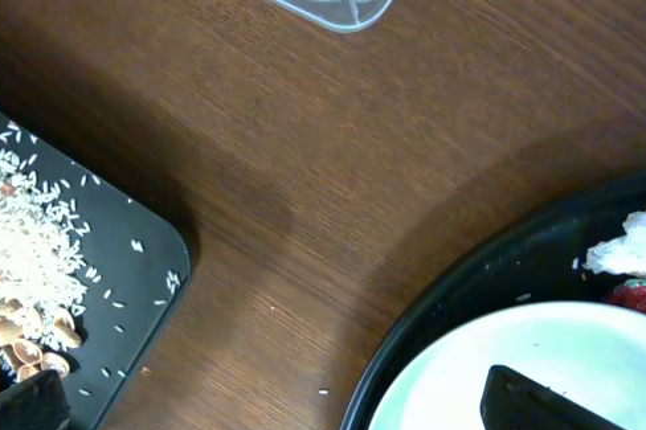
> left or right of the gripper, the white plate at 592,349?
right
> How far should I advance the hand so its fingertips are level with the white plate (inches)? Leave out the unit.
3.9
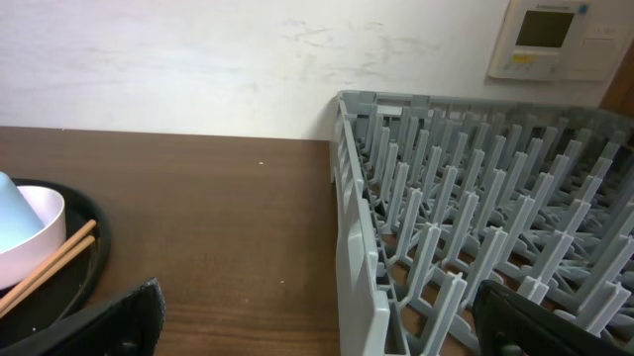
> left or right of the gripper, the light-blue cup?
left
> How far should I advance the hand so its fingertips are level with the light-blue cup (inches)? Leave out the unit.
6.9
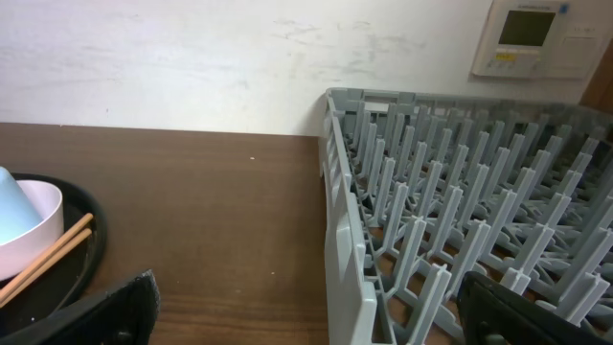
> left or right of the gripper, the round black tray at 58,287?
left
> How far should I advance the hand so its fingertips are level with the round black tray (inches)? Leave out the unit.
5.5
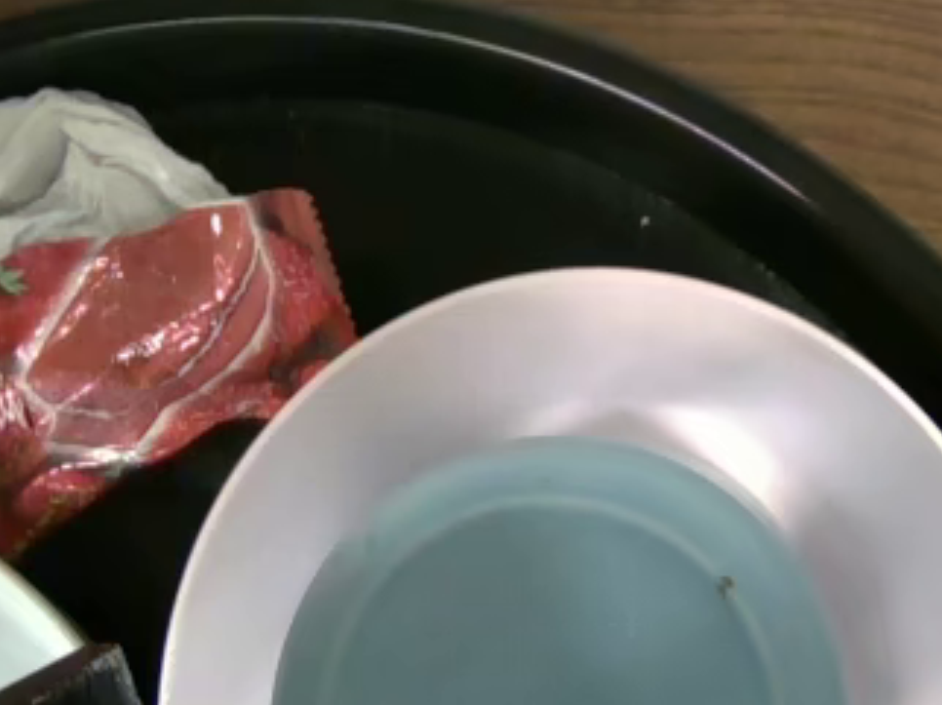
> How far should I advance the hand so its fingertips are level with the white plate at 650,358 (inches)? Leave out the unit.
2.3
